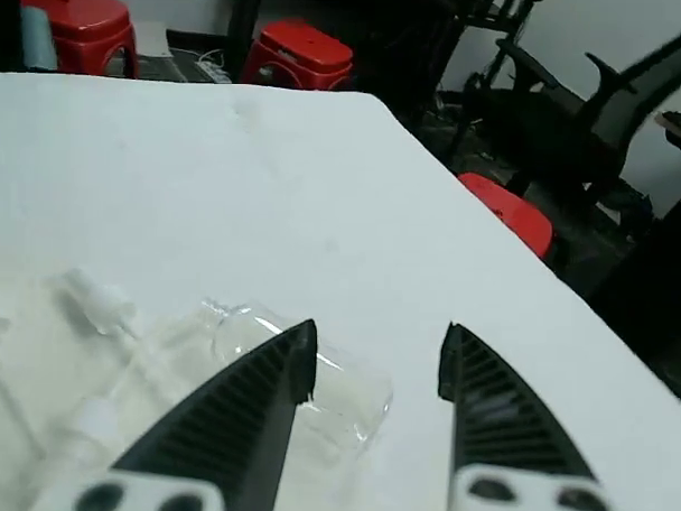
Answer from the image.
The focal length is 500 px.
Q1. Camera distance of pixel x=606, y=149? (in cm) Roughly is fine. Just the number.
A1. 147

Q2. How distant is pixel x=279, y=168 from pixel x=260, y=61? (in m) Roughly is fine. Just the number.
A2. 1.47

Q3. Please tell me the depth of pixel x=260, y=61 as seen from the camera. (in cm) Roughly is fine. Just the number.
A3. 176

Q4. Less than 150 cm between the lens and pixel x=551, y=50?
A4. no

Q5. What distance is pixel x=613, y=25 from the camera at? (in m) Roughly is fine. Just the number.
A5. 2.16

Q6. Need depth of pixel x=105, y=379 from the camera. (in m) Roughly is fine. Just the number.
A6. 0.26

